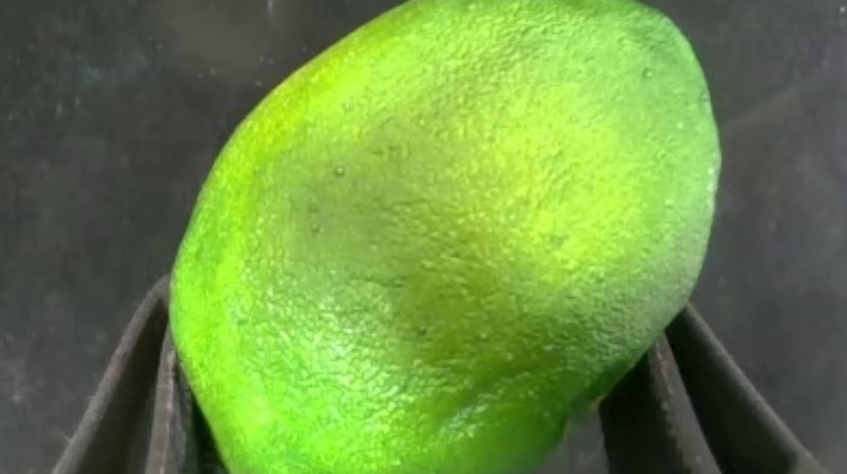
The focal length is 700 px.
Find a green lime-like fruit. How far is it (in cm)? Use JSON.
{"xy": [447, 237], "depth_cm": 6.7}
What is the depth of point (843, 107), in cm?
18.4
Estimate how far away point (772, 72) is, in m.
0.17
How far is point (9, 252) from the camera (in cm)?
12.4
